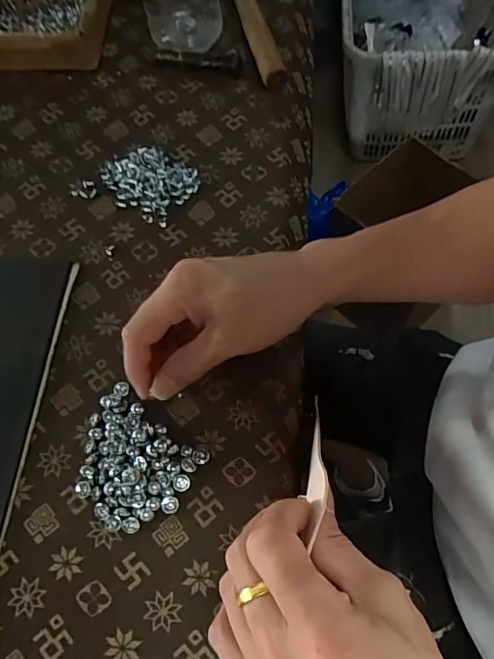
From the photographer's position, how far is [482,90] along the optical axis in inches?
48.01

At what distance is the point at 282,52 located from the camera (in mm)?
525

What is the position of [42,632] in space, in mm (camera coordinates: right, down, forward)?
(-134, 201, 290)

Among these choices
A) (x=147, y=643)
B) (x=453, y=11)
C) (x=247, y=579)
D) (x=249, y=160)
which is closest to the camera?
(x=247, y=579)

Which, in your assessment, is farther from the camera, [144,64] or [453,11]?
[453,11]

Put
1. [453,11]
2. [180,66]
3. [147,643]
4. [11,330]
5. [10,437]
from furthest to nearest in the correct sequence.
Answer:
[453,11] > [180,66] > [11,330] > [10,437] > [147,643]

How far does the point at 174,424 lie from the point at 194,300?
11.0 centimetres

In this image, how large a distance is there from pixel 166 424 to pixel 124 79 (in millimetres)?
375

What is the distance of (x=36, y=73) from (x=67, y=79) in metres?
0.031

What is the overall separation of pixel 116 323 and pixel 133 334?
104mm

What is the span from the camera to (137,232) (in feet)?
1.440

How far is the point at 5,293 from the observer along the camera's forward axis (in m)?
0.416

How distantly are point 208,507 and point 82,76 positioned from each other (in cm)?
45.7

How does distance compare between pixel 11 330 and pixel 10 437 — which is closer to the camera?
pixel 10 437

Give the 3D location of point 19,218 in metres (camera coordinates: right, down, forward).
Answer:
(-0.203, -0.094, 0.459)

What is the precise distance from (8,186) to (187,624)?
418mm

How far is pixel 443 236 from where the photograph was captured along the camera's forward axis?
0.319m

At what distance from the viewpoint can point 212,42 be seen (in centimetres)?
54.6

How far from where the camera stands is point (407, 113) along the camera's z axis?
1.223 meters

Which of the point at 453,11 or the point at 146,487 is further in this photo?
the point at 453,11

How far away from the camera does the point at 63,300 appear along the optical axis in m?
0.412

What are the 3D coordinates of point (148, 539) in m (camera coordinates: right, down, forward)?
(-0.068, 0.149, 0.312)

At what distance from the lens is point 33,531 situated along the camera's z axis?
1.061ft
